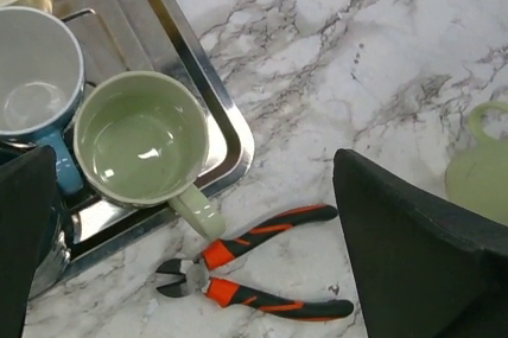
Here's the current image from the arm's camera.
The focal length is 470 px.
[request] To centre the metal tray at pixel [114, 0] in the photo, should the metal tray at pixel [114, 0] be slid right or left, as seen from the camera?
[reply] Right.
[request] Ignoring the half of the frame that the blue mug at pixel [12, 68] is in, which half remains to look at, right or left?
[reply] Right.
